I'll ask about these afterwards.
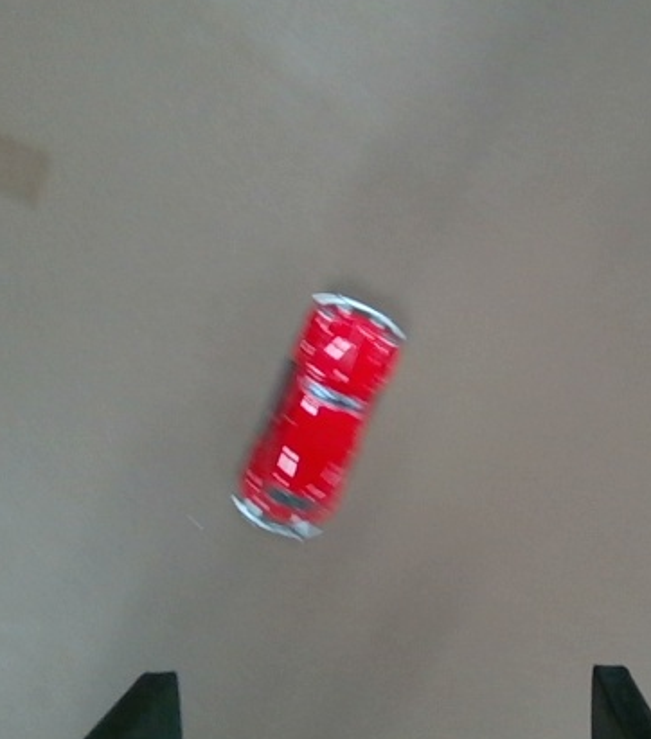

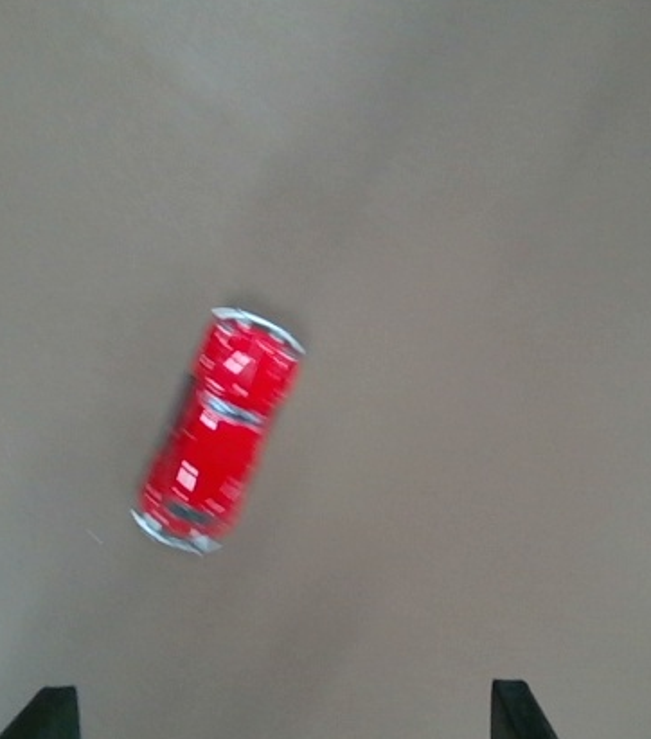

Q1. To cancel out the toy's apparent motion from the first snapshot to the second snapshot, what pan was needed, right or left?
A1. Left.

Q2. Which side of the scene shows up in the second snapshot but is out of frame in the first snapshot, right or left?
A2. Right.

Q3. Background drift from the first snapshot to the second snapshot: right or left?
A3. Left.

